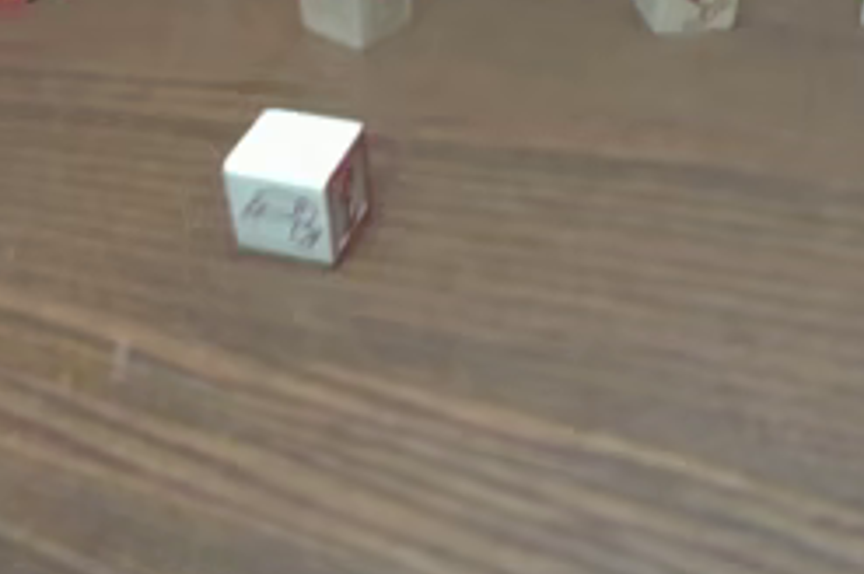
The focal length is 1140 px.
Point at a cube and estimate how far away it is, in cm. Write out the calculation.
Location: (295, 173)
Edges: (227, 174), (368, 197)
Size in pixels = sqrt((368 - 227)^2 + (197 - 174)^2) = 143 px
True size: about 4.1 cm
Depth = focal length * true size / size in pixels = 1140 * 4.1 / 143 = 32.7 cm
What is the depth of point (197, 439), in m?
0.27
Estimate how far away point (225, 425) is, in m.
0.28
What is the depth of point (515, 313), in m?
0.30
